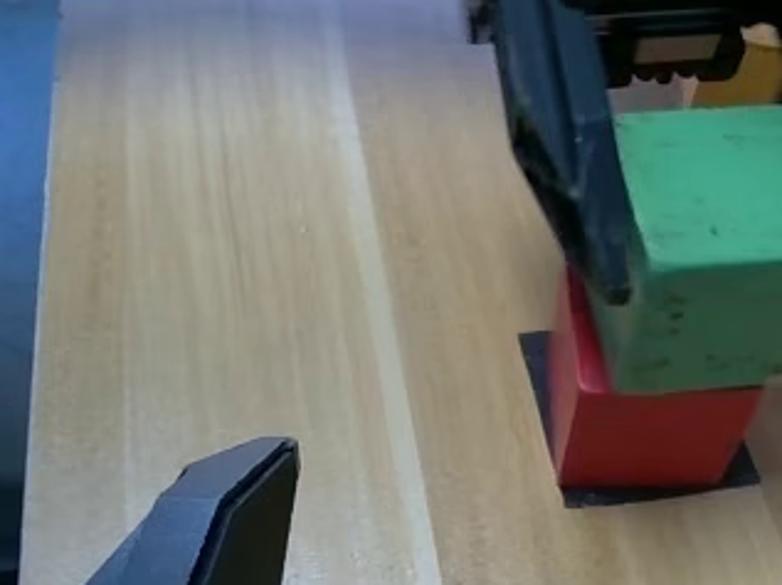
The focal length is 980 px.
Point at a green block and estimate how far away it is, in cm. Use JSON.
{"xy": [726, 230], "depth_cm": 16.8}
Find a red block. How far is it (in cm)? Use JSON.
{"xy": [647, 425], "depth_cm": 20.5}
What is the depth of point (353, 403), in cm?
23.5
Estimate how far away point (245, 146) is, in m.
0.281
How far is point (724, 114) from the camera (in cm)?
18.6
